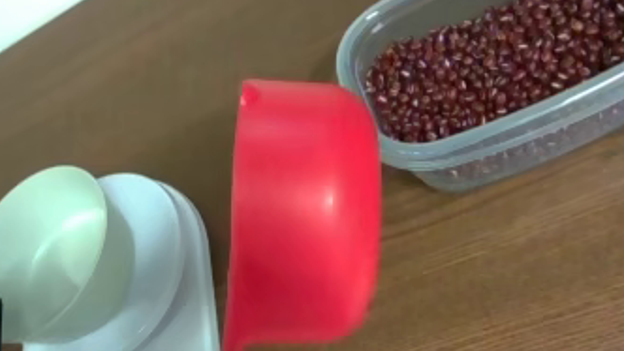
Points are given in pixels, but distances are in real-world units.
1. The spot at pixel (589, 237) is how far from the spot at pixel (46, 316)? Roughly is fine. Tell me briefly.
Close to 330 mm.
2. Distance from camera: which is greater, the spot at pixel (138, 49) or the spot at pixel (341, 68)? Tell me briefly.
That would be the spot at pixel (138, 49).
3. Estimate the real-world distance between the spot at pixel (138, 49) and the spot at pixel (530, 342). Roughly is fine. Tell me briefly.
~426 mm
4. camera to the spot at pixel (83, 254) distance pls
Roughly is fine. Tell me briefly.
I'd estimate 405 mm.
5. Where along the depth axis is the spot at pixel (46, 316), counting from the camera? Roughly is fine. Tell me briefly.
It's about 388 mm away.
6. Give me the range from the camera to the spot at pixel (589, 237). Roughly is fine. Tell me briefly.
Around 330 mm.
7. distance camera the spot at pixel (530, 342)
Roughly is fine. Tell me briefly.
Depth: 315 mm.
